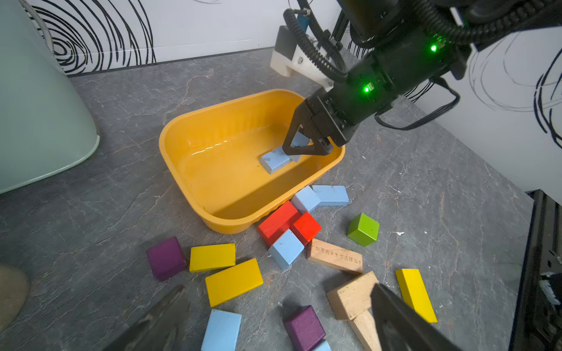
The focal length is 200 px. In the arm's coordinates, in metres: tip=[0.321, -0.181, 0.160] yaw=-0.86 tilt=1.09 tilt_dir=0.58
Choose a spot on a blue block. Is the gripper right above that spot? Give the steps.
Blue block: at (223, 325)
Where the gripper would land: (244, 307)
Offset right in the image ≈ -0.022 m
Offset up in the image ≈ -0.016 m
Image right, in the arm's axes = (cos(yaw), sin(yaw)) = (cos(-0.86), sin(-0.86)) = (0.652, -0.758)
Image up, in the arm's axes = (-sin(yaw), cos(yaw)) = (0.758, 0.652)
Move = offset right * image right + offset up * image up = -0.022 * (0.652, -0.758) + (-0.016) * (0.758, 0.652) = (-0.026, 0.006) m
New position = tip + move = (0.321, -0.181) + (-0.026, 0.006) = (0.295, -0.175) m
Length of the move = sqrt((-0.026)^2 + 0.006^2) = 0.027 m
Lined up (within 0.02 m)? 0.027 >= 0.02, so no
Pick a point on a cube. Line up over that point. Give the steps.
Cube: at (166, 260)
Where the gripper would land: (244, 307)
Offset right in the image ≈ -0.086 m
Offset up in the image ≈ 0.035 m
Image right, in the arm's axes = (cos(yaw), sin(yaw)) = (cos(-0.86), sin(-0.86)) = (0.652, -0.758)
Image up, in the arm's axes = (-sin(yaw), cos(yaw)) = (0.758, 0.652)
Move = offset right * image right + offset up * image up = -0.086 * (0.652, -0.758) + 0.035 * (0.758, 0.652) = (-0.030, 0.088) m
New position = tip + move = (0.321, -0.181) + (-0.030, 0.088) = (0.291, -0.093) m
Length of the move = sqrt((-0.030)^2 + 0.088^2) = 0.093 m
Already lined up (within 0.02 m)? 0.093 >= 0.02, so no
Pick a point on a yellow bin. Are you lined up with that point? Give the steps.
Yellow bin: at (215, 140)
Where the gripper would land: (244, 307)
Offset right in the image ≈ -0.069 m
Offset up in the image ≈ 0.213 m
Image right, in the arm's axes = (cos(yaw), sin(yaw)) = (cos(-0.86), sin(-0.86)) = (0.652, -0.758)
Image up, in the arm's axes = (-sin(yaw), cos(yaw)) = (0.758, 0.652)
Move = offset right * image right + offset up * image up = -0.069 * (0.652, -0.758) + 0.213 * (0.758, 0.652) = (0.116, 0.191) m
New position = tip + move = (0.321, -0.181) + (0.116, 0.191) = (0.437, 0.010) m
Length of the move = sqrt(0.116^2 + 0.191^2) = 0.223 m
Lined up (within 0.02 m)? 0.223 >= 0.02, so no
